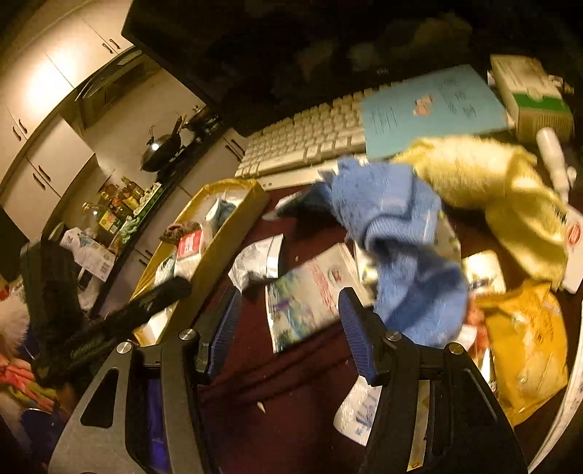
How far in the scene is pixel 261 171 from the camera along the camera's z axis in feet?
1.218

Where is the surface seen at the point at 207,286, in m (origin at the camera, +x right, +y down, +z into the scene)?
(-0.107, 0.062, 0.275)

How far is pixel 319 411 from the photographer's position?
118 millimetres

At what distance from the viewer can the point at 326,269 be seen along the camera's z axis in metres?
0.178

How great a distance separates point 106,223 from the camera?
0.934 meters

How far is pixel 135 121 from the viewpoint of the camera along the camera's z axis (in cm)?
117.0

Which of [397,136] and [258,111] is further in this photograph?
[258,111]

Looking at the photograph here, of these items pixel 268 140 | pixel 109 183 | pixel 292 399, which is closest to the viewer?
pixel 292 399

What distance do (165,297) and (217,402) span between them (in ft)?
0.391

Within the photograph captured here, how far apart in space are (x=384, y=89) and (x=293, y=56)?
0.151 metres

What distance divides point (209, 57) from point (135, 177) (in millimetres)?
1308

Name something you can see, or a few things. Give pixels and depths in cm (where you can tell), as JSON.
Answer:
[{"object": "blue towel", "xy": [397, 237], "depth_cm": 10.0}, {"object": "yellow cloth", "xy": [492, 175]}]

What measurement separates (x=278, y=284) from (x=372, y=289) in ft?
0.294

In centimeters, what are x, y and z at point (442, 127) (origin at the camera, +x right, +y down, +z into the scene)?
(15.0, -10.9, 16.3)

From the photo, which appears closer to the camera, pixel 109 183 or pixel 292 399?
pixel 292 399

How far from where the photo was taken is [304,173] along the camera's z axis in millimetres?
315

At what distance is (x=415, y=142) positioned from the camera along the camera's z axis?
17.0 centimetres

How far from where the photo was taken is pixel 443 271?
0.102m
